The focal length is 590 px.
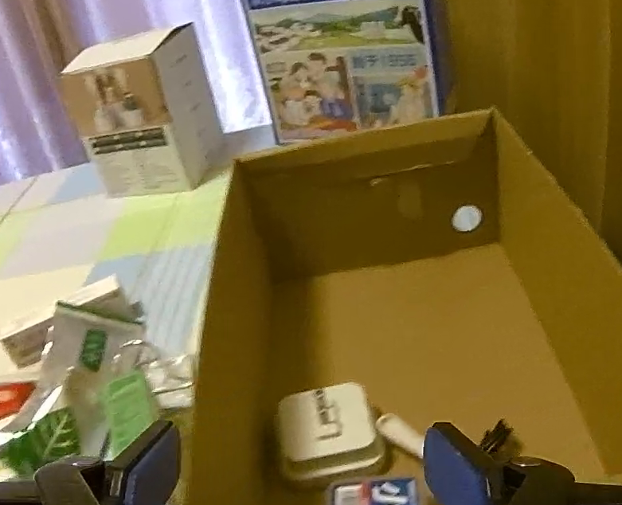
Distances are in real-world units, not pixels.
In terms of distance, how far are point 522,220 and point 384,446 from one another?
0.201 meters

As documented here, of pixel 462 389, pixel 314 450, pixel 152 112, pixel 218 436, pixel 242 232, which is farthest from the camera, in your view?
pixel 152 112

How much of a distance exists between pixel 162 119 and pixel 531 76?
20.35 inches

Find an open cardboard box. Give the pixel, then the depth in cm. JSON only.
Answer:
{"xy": [583, 234], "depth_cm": 30.4}

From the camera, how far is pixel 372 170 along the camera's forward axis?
46.5 centimetres

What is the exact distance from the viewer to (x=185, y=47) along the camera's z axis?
0.691 metres

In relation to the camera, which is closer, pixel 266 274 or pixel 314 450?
pixel 314 450

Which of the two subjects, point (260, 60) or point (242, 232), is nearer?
point (242, 232)

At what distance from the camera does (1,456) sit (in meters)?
0.363

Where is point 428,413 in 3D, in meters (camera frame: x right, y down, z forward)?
(0.078, 0.105, 0.380)

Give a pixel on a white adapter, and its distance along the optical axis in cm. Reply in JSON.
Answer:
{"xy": [326, 431], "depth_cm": 34.2}

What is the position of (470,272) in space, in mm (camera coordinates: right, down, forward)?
(133, 15, 487)

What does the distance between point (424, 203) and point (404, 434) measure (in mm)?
207

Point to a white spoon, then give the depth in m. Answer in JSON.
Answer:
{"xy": [400, 431], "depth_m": 0.350}

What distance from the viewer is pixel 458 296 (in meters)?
0.466

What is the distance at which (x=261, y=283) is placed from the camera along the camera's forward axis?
0.461 m

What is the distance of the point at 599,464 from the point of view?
31.3cm

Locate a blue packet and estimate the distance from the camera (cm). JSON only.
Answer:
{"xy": [377, 501], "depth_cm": 29.4}

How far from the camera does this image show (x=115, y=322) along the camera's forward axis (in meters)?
0.504

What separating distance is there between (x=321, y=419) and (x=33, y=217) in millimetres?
572

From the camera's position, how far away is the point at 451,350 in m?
0.421
